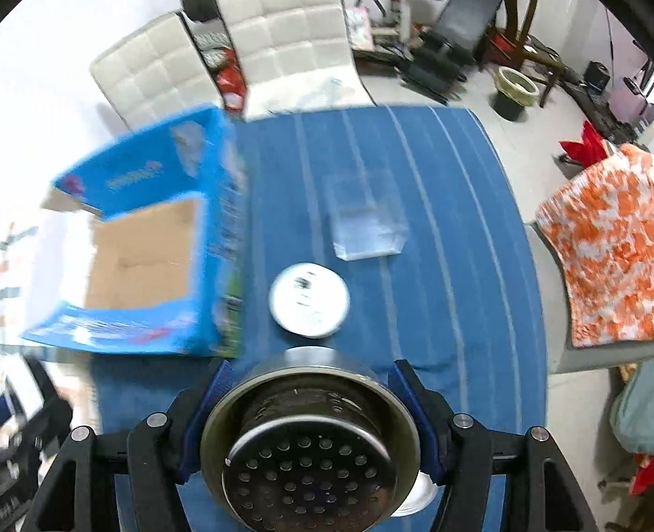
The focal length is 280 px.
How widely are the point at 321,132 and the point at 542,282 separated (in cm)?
60.1

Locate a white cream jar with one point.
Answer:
[309, 306]

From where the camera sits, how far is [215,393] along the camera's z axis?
87 mm

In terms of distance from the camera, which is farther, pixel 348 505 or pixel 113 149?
pixel 113 149

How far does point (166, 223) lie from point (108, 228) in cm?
13.0

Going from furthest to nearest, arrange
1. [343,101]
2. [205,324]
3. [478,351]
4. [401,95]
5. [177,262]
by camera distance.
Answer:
[401,95]
[343,101]
[177,262]
[478,351]
[205,324]

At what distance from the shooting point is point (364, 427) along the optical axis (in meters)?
0.063

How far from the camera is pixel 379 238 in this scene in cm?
30.3

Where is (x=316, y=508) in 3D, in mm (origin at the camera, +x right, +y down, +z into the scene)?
(-2, 68, 59)

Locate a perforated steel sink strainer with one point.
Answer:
(309,460)

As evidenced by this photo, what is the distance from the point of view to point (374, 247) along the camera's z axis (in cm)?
30.0

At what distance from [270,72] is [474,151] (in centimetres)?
82.4

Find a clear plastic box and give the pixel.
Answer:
[364, 227]

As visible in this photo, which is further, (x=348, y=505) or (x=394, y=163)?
(x=394, y=163)

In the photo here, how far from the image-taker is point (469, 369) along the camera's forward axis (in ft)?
0.822

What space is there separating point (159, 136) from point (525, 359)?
1.590 feet

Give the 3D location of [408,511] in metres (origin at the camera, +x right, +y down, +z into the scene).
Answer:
(0.084, 0.232, 0.188)

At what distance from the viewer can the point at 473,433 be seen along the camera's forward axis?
63 millimetres

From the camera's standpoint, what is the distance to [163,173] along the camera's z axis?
0.307 m

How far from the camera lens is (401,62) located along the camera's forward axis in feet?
4.322

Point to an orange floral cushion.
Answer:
(611, 253)
